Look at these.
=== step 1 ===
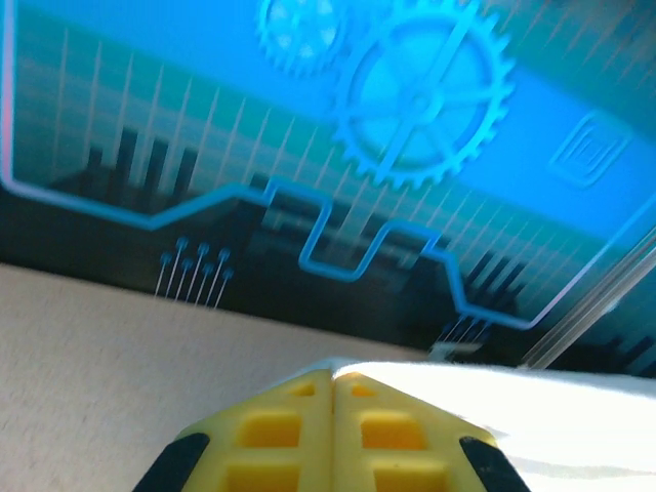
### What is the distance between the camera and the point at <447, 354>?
Depth: 33.0 inches.

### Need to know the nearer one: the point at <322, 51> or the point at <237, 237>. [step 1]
It looks like the point at <322, 51> is nearer.

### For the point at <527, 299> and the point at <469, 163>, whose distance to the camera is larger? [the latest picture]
The point at <527, 299> is the farther one.

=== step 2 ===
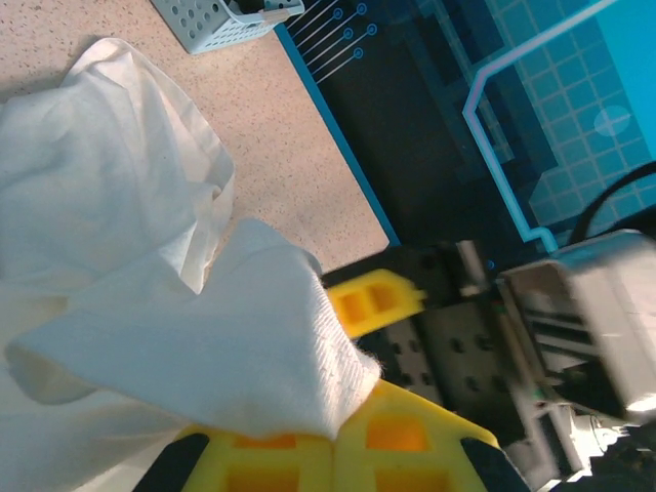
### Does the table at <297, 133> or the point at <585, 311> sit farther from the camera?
It would be the table at <297, 133>.

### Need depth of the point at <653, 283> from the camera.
Its depth is about 3.7 inches.

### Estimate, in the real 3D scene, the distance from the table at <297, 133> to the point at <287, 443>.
Roughly 23.0 inches.

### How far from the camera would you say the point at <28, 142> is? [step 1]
Depth: 21.7 inches.

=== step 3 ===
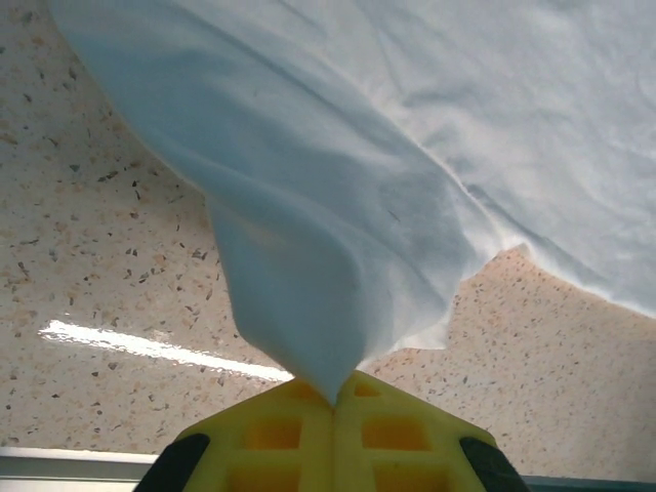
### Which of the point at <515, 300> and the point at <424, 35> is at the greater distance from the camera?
That's the point at <515, 300>.

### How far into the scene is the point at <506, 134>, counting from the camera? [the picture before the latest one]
I'd say 25.2 inches.

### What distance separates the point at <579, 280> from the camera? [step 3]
Roughly 11.2 inches from the viewpoint.

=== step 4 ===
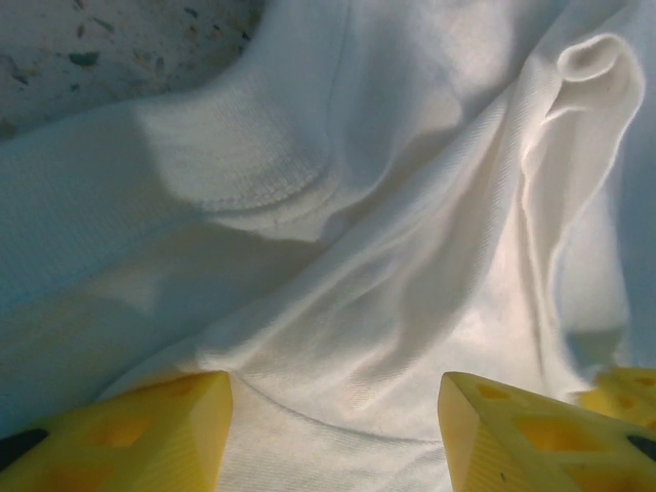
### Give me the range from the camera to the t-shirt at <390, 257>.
4.2 inches or so.

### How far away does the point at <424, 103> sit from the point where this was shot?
Maybe 4.2 inches.

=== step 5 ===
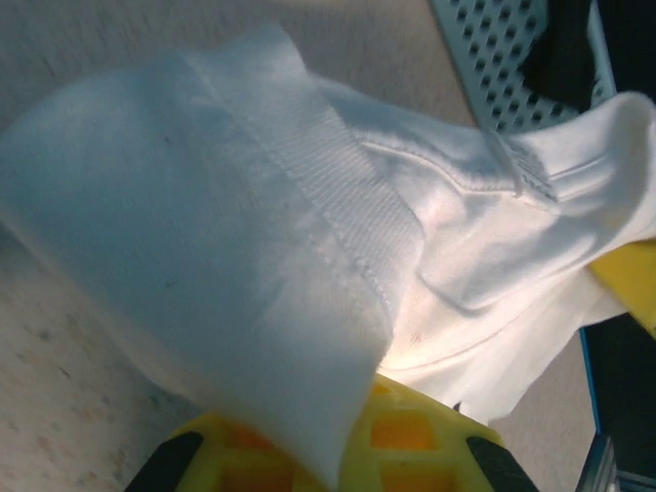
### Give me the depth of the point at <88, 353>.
5.5 inches.

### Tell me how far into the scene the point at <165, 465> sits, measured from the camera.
I'd estimate 2.2 inches.

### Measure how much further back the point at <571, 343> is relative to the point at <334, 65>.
By about 11.4 inches.

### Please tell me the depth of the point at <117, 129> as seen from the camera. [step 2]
Roughly 13.2 inches.

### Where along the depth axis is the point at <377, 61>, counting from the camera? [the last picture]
Approximately 11.0 inches.

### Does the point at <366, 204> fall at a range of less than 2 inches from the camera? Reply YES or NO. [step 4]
NO.

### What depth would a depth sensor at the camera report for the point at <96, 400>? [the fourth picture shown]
Estimated at 3.0 inches.

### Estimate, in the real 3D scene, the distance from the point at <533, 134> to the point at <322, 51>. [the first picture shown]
Estimated: 14.8 inches.

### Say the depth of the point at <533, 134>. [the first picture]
Maybe 25.8 inches.

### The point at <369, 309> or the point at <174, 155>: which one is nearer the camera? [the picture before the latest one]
The point at <174, 155> is closer to the camera.

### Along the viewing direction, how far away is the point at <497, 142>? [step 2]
25.6 inches from the camera.

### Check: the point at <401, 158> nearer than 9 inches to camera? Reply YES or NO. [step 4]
YES.

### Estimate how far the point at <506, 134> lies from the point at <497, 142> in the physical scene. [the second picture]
Estimated: 0.7 inches.

